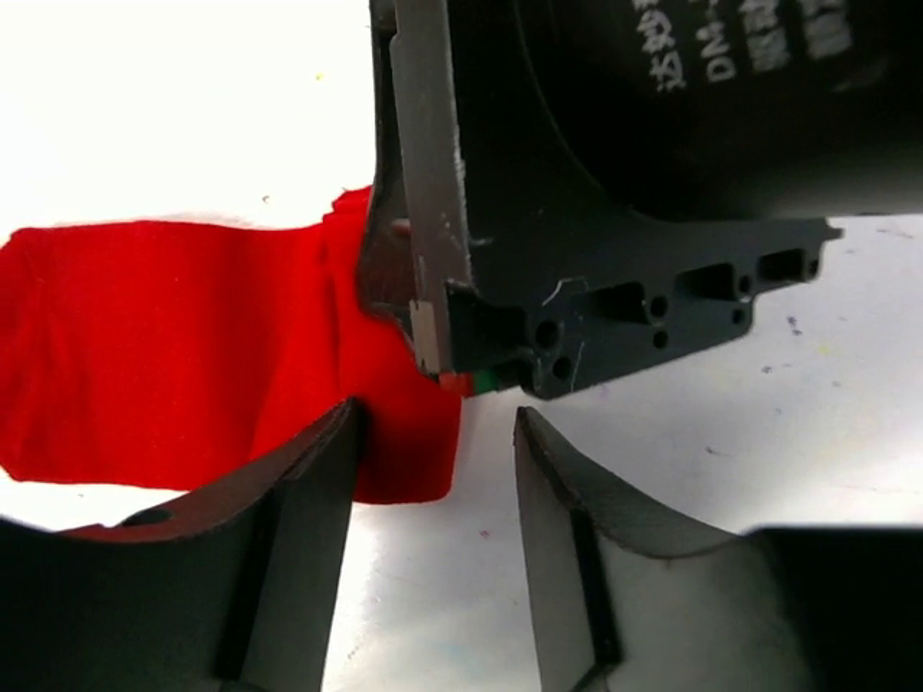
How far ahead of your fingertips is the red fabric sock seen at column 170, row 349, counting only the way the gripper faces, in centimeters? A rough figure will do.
3 centimeters.
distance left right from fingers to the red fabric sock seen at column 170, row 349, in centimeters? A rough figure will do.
Left 8 centimeters.
